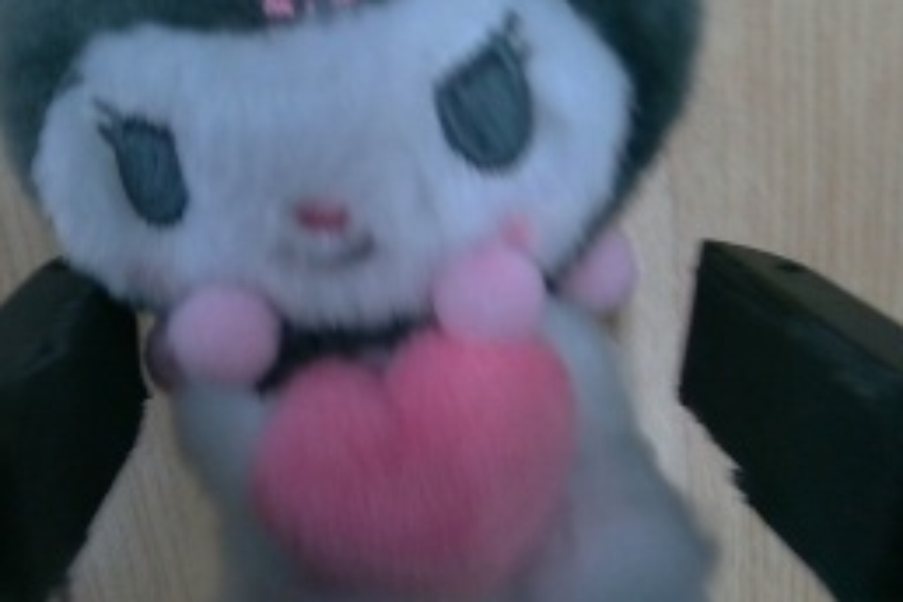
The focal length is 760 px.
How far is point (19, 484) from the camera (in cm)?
6.5
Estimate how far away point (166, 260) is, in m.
0.065
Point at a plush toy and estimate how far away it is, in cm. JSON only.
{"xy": [344, 22], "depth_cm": 5.8}
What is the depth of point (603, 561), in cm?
6.0
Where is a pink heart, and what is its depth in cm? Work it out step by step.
Pixel: (414, 456)
Endpoints: (261, 452), (565, 474)
Span in the image = √((565 − 261)² + (474 − 452)²) = 305 px
True span ≈ 2.5 cm
Distance = focal length × true span / span in the image = 760 × 2.5 / 305 = 6.2 cm
